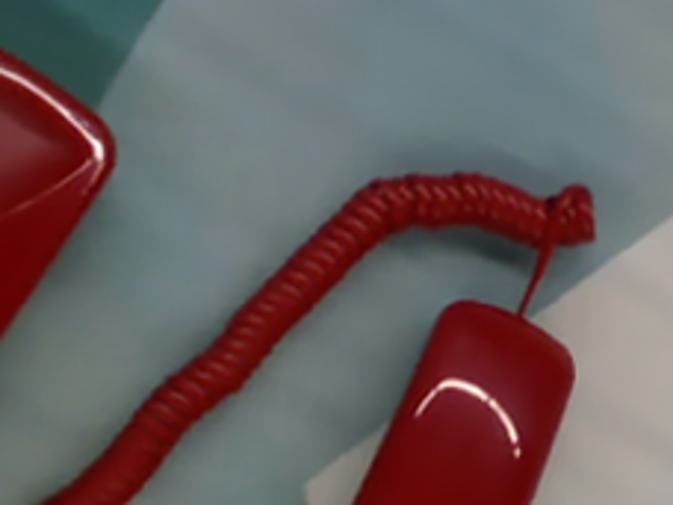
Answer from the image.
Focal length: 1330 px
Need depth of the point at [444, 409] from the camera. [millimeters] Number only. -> 370
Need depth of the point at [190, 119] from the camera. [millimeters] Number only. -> 396
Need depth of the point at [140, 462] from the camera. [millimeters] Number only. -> 370
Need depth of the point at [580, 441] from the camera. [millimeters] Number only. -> 403
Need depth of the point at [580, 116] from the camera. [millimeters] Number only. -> 412
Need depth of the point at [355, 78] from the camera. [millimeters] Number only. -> 404
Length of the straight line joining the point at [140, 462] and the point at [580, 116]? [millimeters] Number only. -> 169
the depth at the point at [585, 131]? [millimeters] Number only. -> 412
